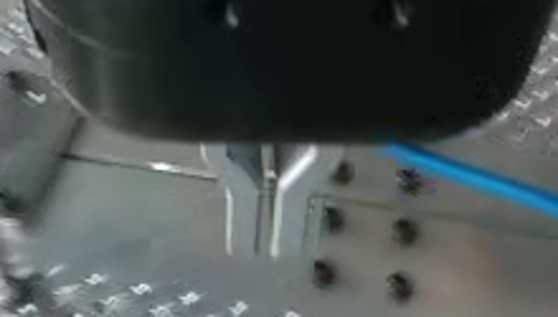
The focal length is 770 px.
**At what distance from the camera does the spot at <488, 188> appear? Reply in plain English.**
The spot at <488, 188> sits about 349 mm away.

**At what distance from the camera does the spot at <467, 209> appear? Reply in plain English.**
The spot at <467, 209> sits about 342 mm away.

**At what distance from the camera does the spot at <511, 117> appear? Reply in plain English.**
The spot at <511, 117> sits about 387 mm away.

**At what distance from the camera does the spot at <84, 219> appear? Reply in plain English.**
The spot at <84, 219> sits about 329 mm away.

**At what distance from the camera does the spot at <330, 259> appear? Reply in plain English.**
The spot at <330, 259> sits about 318 mm away.

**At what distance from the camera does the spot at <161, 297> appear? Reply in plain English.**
The spot at <161, 297> sits about 300 mm away.

